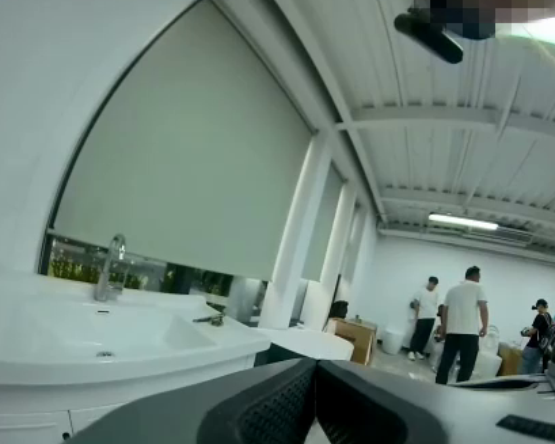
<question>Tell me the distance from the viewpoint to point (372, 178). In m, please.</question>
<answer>Somewhere near 2.821 metres.</answer>
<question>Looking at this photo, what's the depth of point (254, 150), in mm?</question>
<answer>Looks like 1510 millimetres.</answer>
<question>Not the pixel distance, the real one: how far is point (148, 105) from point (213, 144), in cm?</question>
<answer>I'd say 42.6 centimetres.</answer>
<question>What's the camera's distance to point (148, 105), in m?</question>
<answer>I'd say 0.920 metres.</answer>
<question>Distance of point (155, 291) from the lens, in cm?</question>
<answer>Roughly 127.7 centimetres.</answer>
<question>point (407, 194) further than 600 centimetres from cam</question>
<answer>no</answer>
